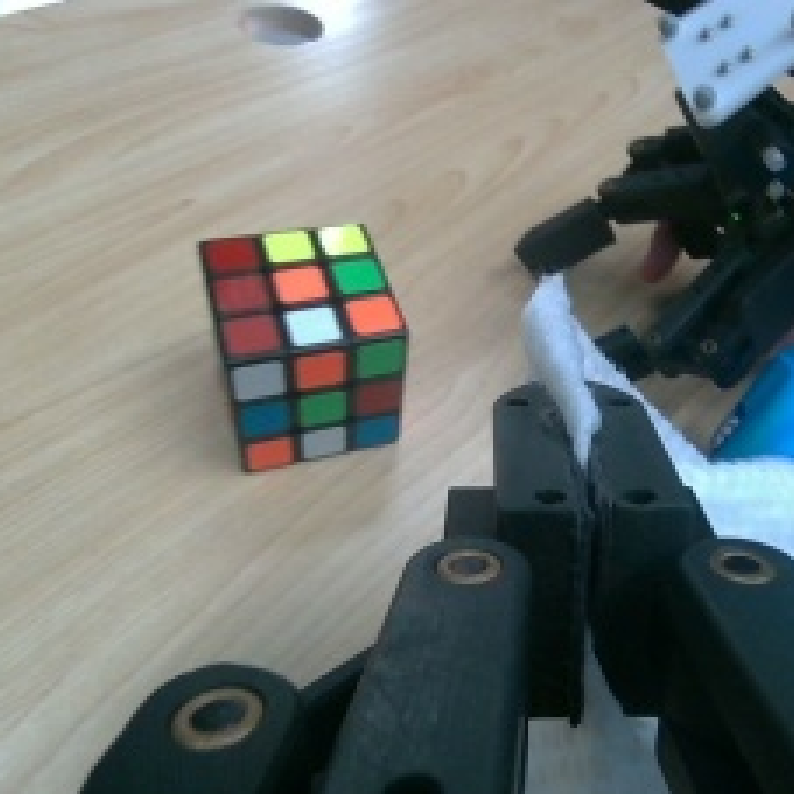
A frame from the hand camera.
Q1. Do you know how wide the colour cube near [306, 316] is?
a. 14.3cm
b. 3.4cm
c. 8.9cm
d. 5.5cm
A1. d

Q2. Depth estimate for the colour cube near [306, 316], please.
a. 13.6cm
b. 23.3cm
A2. b

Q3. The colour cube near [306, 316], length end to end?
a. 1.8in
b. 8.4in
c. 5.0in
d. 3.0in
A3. d

